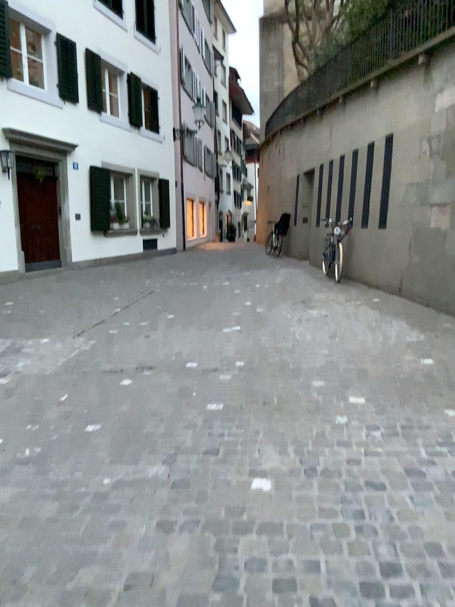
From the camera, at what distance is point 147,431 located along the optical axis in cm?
313

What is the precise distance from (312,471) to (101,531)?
41.8 inches

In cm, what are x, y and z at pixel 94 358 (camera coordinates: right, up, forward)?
(-128, -60, 490)

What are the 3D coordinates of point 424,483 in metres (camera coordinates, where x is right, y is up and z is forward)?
(0.95, -0.90, 2.42)

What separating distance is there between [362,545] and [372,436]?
105 centimetres

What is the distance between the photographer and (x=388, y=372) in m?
4.13

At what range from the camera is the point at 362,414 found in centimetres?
328

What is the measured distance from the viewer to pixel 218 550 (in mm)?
1973

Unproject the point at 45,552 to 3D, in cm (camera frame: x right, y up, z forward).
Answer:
(-72, -102, 200)

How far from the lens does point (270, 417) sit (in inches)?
130

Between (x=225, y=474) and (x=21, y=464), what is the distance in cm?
115

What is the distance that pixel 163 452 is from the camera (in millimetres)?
2828

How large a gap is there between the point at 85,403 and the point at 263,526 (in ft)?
6.56

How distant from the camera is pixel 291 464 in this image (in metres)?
2.64

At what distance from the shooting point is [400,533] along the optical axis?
2039mm

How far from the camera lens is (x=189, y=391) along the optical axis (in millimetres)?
3863
